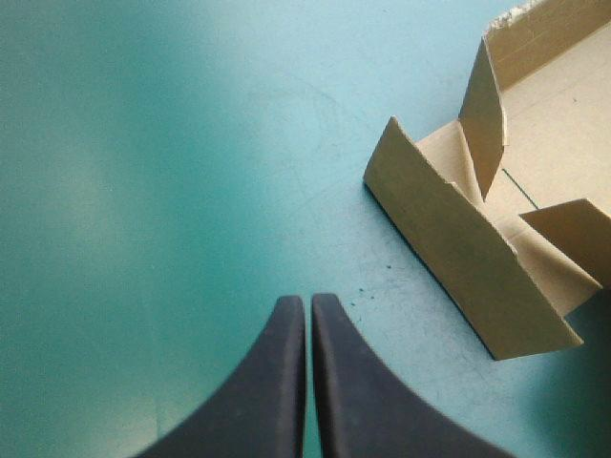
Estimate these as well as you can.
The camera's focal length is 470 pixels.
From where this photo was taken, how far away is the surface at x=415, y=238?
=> 36.5 centimetres.
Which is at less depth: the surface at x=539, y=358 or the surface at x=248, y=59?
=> The surface at x=539, y=358.
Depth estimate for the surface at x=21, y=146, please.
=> 43.2 centimetres.
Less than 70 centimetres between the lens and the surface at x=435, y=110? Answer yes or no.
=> Yes.
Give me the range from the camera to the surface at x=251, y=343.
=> 36.7 centimetres.
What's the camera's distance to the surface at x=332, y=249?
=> 38.6 centimetres.
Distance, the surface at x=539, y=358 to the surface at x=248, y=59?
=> 35.1 centimetres.
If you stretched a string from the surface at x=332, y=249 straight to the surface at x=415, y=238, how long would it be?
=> 6.7 centimetres.
